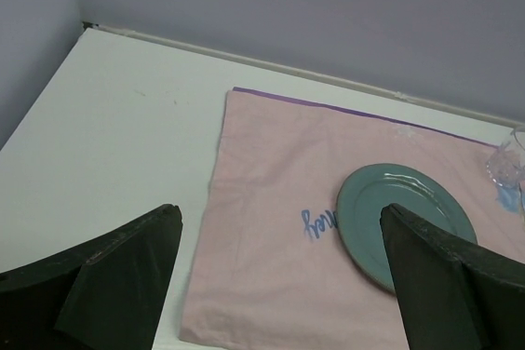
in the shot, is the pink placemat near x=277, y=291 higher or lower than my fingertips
Lower
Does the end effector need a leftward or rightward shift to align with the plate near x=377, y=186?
right
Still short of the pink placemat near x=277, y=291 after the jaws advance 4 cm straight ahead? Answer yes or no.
Yes
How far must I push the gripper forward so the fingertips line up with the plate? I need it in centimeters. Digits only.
25.4
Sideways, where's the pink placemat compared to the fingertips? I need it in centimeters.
1.5 to the left
